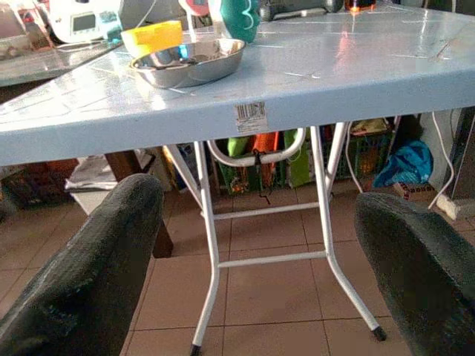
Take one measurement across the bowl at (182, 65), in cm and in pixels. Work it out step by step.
Real span ≈ 13.1 cm
Opposite edges: (138, 73), (241, 56)
Span in pixels = √((241 − 138)² + (73 − 56)²) = 104 px
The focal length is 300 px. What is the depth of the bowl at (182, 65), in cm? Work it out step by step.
Distance = focal length × real span / span in pixels = 300 × 13.1 / 104 = 37.8 cm
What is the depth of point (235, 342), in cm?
82.2
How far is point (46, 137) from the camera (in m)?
0.339
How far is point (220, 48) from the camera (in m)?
0.452
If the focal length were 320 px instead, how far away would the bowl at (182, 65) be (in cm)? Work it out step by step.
Distance = focal length × real span / span in pixels = 320 × 13.1 / 104 = 40.3 cm
